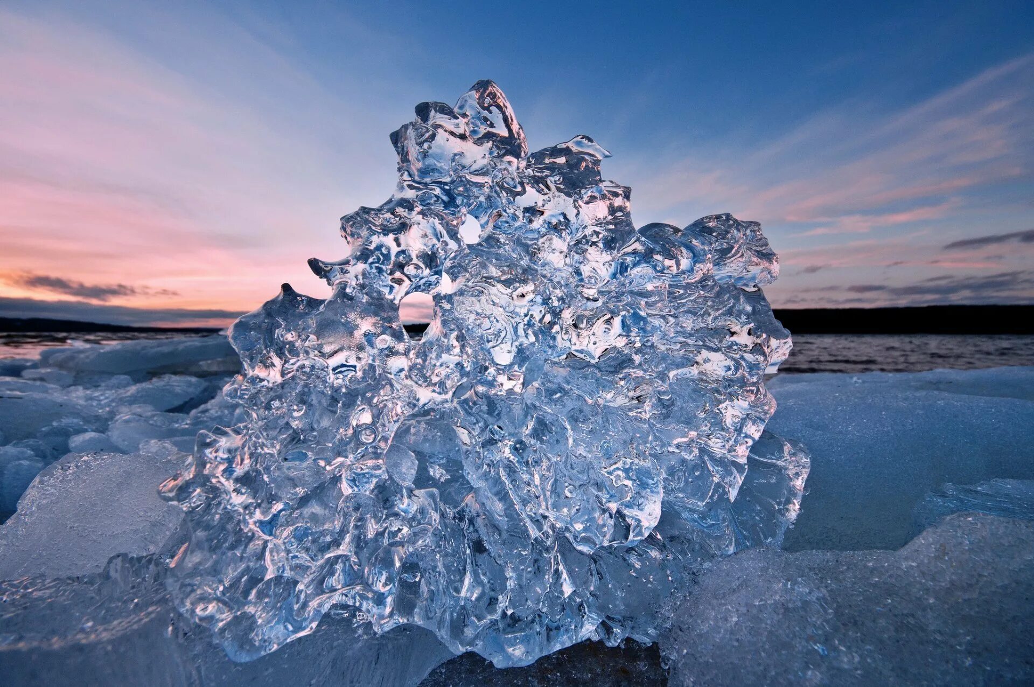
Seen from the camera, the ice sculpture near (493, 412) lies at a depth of 39.5 centimetres.
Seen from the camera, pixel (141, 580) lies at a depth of 35.5 centimetres.
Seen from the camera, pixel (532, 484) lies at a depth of 37.9 centimetres.
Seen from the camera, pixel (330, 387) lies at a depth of 39.0 centimetres.
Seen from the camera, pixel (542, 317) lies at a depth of 40.1 centimetres.
